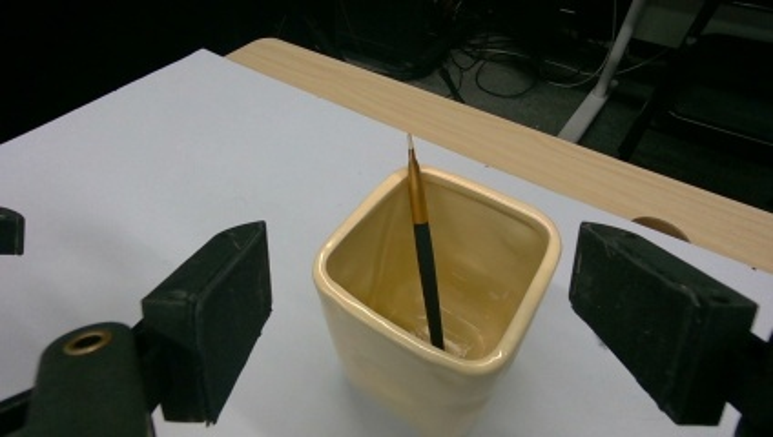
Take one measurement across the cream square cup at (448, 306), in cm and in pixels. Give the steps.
Actual size ≈ 8.0 cm
Edges: (325, 245), (521, 343)
Apparent size = √((521 − 325)² + (343 − 245)²) = 219 px
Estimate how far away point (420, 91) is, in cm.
47.5
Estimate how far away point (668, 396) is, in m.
0.070
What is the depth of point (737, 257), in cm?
30.8
